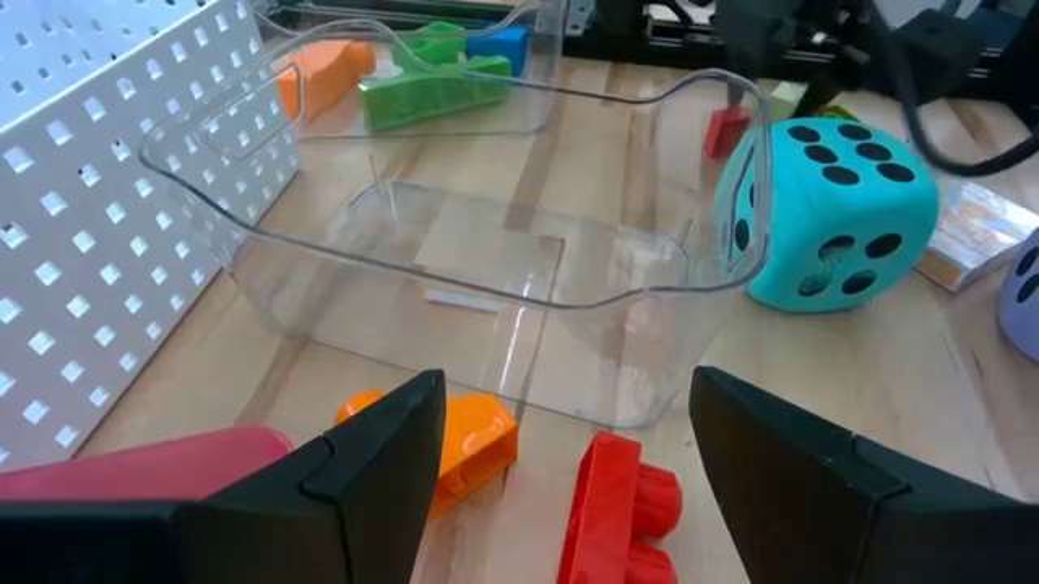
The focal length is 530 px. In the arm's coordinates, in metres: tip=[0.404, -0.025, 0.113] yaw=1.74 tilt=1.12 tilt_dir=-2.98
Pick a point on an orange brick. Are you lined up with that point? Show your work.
Orange brick: pixel (463, 438)
Going straight down, the gripper lands at: (544, 577)
Gap right in the image ≈ -0.033 m
Gap up in the image ≈ 0.043 m
Image right, in the arm's axes = (cos(yaw), sin(yaw)) = (cos(1.74), sin(1.74)) = (-0.168, 0.986)
Image up, in the arm's axes = (-sin(yaw), cos(yaw)) = (-0.986, -0.168)
Move = gap right · image right + gap up · image up = -0.033 · (-0.168, 0.986) + 0.043 · (-0.986, -0.168) = (-0.037, -0.040) m
Target = tip + move = (0.404, -0.025) + (-0.037, -0.040) = (0.367, -0.065) m
Distance to move = √((-0.037)² + (-0.040)²) = 0.054 m
Lined up (within 0.02 m)? 0.054 ≥ 0.02, so no
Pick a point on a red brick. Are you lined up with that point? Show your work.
Red brick: pixel (625, 503)
Going straight down, the gripper lands at: (544, 577)
Gap right in the image ≈ 0.028 m
Gap up in the image ≈ 0.016 m
Image right, in the arm's axes = (cos(yaw), sin(yaw)) = (cos(1.74), sin(1.74)) = (-0.168, 0.986)
Image up, in the arm's axes = (-sin(yaw), cos(yaw)) = (-0.986, -0.168)
Move = gap right · image right + gap up · image up = 0.028 · (-0.168, 0.986) + 0.016 · (-0.986, -0.168) = (-0.020, 0.025) m
Target = tip + move = (0.404, -0.025) + (-0.020, 0.025) = (0.384, 0.000) m
Distance to move = √((-0.020)² + 0.025²) = 0.032 m
Lined up (within 0.02 m)? 0.032 ≥ 0.02, so no
